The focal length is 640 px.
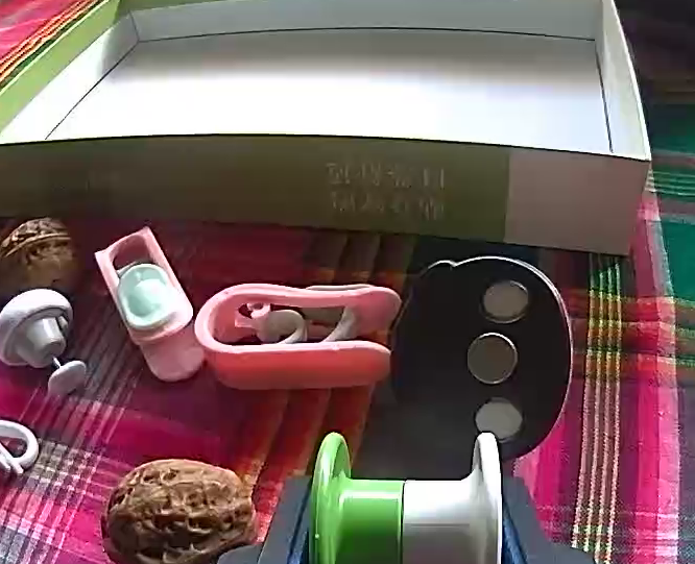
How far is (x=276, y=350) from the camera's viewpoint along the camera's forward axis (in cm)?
14.7

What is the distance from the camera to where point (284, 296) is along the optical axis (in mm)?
157

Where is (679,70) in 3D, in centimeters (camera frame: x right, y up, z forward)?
(14.5, 9.7, 24.7)

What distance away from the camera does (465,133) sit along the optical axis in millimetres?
223

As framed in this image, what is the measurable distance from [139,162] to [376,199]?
7.5 cm

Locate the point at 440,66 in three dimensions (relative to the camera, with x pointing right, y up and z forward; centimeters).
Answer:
(3.8, 9.2, 26.1)

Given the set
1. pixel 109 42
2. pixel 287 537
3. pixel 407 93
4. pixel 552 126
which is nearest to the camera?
pixel 287 537

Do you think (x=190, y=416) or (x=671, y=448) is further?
(x=190, y=416)

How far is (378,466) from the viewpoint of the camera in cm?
14.2

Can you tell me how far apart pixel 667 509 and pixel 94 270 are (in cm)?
18.1

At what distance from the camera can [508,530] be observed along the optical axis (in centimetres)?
9.3

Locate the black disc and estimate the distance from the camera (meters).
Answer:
(487, 356), 0.129 meters

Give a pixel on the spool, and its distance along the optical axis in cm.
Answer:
(409,522), 9.7 cm

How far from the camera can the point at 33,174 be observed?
0.679 ft

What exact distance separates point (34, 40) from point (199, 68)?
0.18 meters

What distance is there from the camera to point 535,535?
0.09 m

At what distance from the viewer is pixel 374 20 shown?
0.29m

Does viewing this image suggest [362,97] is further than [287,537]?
Yes

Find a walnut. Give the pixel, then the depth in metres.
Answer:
[176,517], 0.111 metres

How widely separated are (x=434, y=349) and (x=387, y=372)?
0.57 inches
